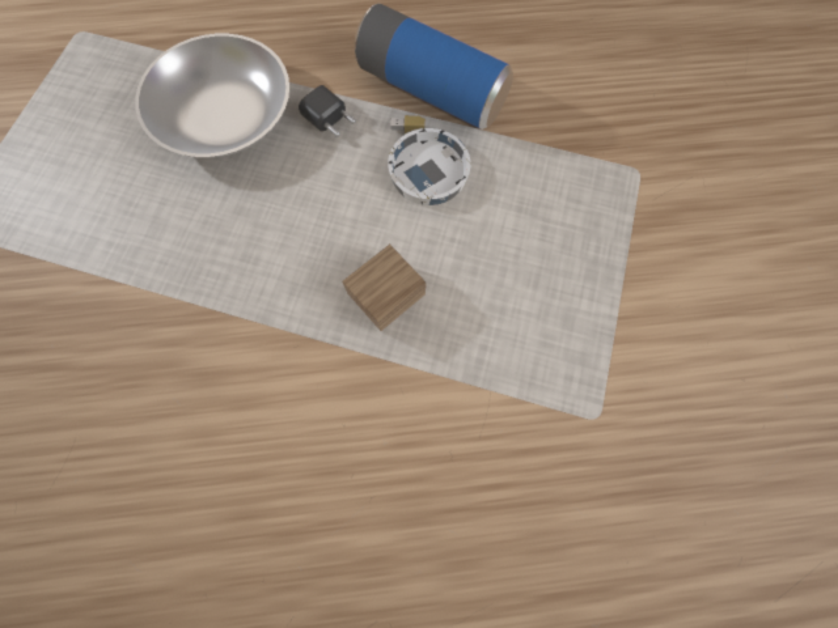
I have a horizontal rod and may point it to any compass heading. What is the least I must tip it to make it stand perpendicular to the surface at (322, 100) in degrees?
about 89°
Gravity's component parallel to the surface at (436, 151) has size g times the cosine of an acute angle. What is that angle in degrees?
about 90°
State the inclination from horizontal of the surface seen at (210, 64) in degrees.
about 38°
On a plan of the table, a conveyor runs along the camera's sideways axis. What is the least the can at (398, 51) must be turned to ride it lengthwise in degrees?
about 31°
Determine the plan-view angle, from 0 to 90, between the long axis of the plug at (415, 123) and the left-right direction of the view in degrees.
about 1°
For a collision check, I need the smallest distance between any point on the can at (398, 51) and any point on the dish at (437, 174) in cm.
about 1.7 centimeters
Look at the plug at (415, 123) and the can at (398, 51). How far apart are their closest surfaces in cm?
about 1.4 centimeters
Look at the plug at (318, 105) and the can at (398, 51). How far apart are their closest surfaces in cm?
about 3.5 centimeters
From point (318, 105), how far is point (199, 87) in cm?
about 12.0 centimeters
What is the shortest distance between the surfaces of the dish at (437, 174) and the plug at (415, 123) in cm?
about 0.4 centimeters
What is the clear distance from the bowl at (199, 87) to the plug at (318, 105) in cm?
about 1.0 centimeters
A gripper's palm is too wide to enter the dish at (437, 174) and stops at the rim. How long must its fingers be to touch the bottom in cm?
about 1.0 centimeters
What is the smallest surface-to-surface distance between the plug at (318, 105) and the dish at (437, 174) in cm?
about 4.4 centimeters
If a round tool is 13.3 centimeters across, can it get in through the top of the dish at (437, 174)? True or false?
false
